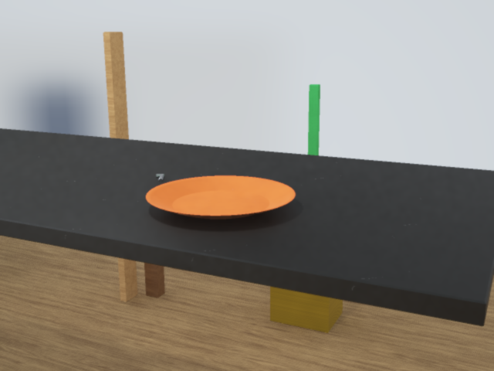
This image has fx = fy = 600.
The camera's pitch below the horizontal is 15 deg.
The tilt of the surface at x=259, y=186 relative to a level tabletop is 24 deg.
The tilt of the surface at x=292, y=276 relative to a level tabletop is 90 deg.
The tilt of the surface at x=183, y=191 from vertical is 68 deg.
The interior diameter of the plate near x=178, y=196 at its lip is 243 millimetres.
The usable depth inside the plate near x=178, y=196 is 17 millimetres.
